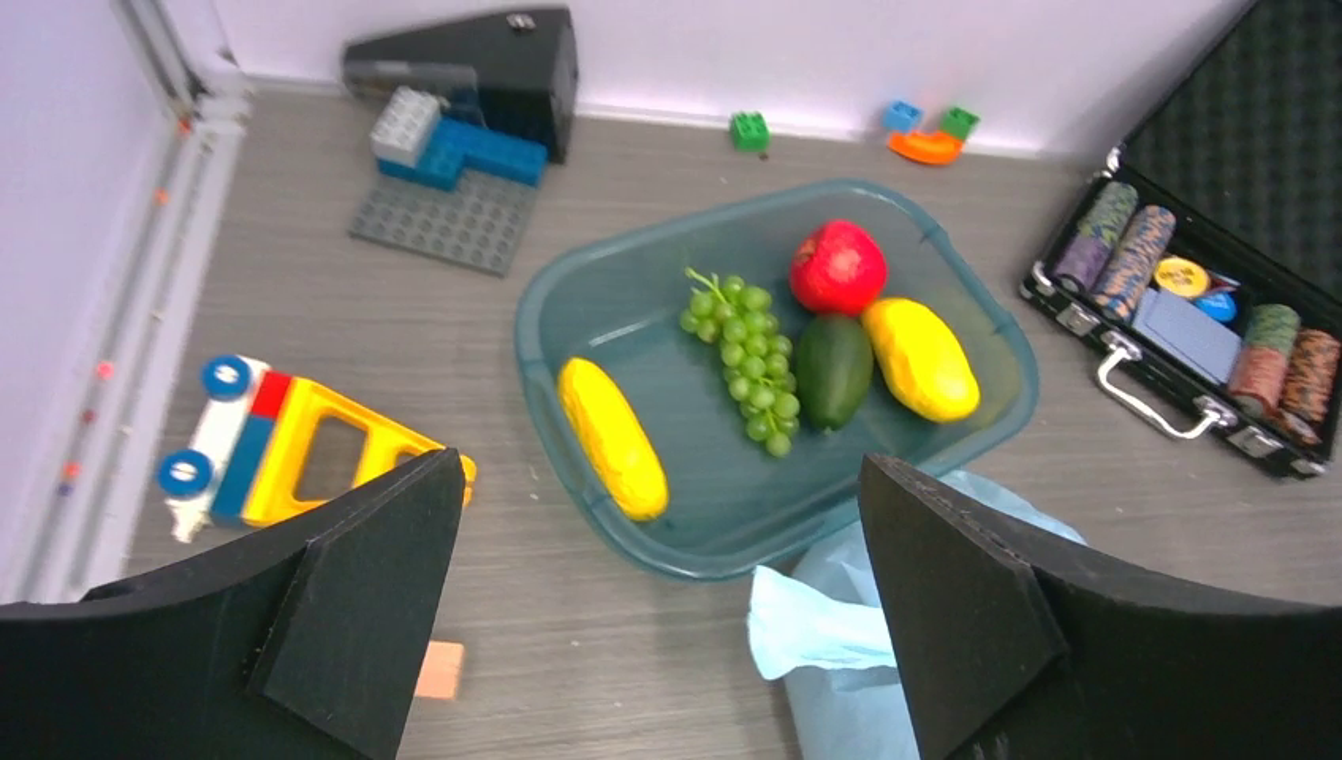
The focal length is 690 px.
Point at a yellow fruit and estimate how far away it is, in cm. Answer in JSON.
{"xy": [598, 412], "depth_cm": 46.4}
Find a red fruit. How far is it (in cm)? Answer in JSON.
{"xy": [836, 277], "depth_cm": 54.3}
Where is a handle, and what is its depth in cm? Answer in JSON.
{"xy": [1217, 418], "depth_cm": 59.9}
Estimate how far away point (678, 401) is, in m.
0.53
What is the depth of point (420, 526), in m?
0.12
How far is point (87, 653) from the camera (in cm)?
5.4
